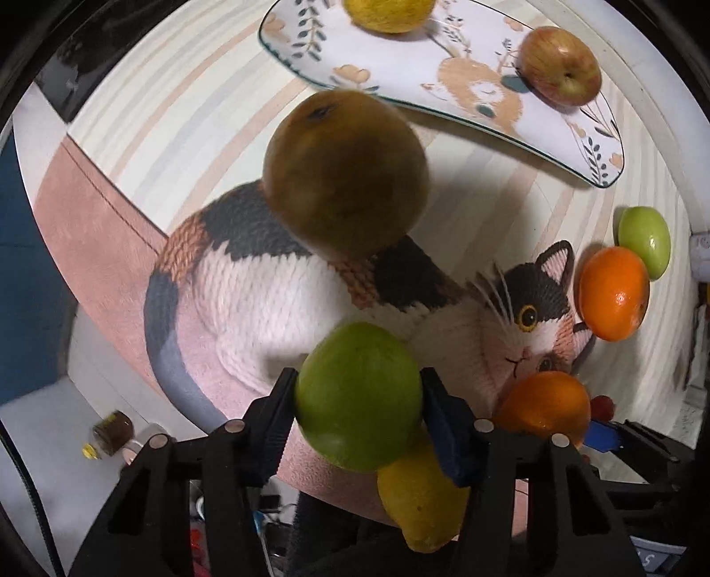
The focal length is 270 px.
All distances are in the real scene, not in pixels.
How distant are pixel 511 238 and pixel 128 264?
0.231m

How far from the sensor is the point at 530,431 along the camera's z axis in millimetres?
105

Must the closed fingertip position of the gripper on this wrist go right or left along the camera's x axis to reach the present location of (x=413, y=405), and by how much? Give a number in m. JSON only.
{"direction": "right", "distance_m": 0.022}

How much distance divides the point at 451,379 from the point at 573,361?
0.344 feet

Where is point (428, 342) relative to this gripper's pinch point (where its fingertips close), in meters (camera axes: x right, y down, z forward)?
(0.038, -0.013, 0.008)

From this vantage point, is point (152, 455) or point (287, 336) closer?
point (152, 455)

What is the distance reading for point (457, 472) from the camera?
6.6 centimetres

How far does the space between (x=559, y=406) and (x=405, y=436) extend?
8.4cm

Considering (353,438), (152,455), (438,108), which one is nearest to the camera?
(152,455)

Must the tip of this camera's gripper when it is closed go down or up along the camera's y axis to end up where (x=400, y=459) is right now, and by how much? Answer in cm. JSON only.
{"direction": "down", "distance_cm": 3.1}

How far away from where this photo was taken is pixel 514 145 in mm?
134

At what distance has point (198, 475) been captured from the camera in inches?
2.42

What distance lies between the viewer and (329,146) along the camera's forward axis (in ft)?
0.222

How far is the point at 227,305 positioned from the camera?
129 millimetres

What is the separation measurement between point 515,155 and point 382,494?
0.203 m

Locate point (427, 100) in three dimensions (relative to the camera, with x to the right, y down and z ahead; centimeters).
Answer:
(3.9, -11.1, 11.7)

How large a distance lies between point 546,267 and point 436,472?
0.135 metres

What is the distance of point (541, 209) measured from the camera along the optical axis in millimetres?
138

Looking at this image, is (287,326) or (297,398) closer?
(297,398)

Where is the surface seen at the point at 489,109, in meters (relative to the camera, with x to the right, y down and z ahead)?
(0.082, -0.119, 0.123)

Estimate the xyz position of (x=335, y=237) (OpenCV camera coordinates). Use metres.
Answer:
(-0.007, -0.020, 0.084)

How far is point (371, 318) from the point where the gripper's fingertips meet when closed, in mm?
28

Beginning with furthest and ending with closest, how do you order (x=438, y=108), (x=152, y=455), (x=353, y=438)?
(x=438, y=108) → (x=353, y=438) → (x=152, y=455)

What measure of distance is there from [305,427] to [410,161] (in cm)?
10.3

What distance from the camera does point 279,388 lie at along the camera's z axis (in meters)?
0.101

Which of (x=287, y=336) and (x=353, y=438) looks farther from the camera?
(x=287, y=336)

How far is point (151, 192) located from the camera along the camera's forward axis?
0.395 feet
